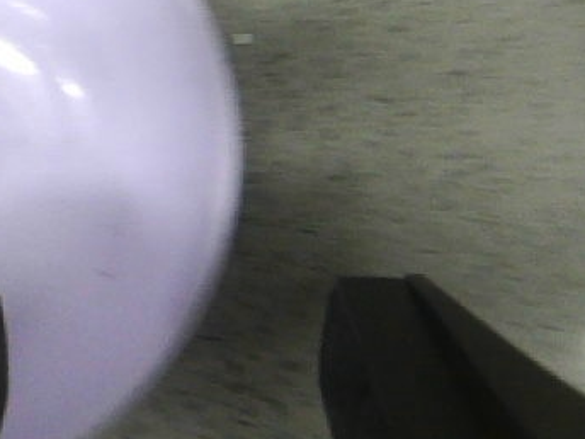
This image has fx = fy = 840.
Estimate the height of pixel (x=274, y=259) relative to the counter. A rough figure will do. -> 0 in
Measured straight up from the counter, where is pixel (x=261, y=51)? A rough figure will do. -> 0 in
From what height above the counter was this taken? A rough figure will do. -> 9 in
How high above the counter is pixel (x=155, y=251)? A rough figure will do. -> 2 in
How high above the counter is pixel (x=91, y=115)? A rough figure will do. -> 1 in
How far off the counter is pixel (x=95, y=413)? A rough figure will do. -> 2 in
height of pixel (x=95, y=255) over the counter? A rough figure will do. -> 1 in
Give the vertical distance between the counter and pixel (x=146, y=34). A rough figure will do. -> 2 in
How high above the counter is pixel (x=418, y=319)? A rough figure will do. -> 5 in
